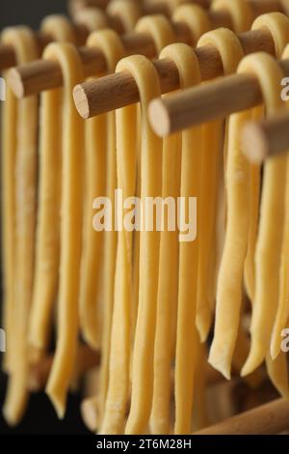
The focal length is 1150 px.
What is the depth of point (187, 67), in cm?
49.8
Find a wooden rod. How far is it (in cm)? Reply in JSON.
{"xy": [94, 59], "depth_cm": 55.7}
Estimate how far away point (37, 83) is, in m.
0.544
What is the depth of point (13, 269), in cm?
63.9
